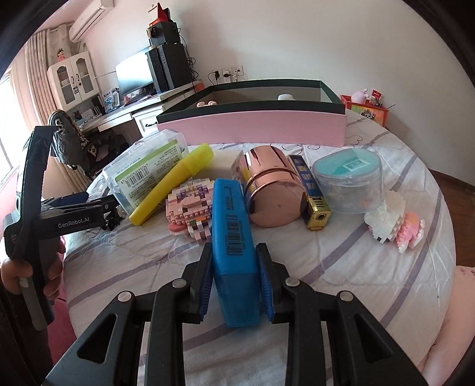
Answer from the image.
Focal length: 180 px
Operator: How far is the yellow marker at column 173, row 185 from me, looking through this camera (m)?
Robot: Roughly 0.158 metres
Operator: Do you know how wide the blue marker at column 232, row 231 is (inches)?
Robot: Roughly 0.9 inches
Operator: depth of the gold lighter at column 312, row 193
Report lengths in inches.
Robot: Roughly 4.9 inches
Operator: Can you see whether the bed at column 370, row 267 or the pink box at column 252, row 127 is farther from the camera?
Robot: The pink box
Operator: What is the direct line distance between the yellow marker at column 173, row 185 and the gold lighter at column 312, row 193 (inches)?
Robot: Roughly 4.6 inches
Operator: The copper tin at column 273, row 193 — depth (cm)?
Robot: Roughly 11.6 centimetres
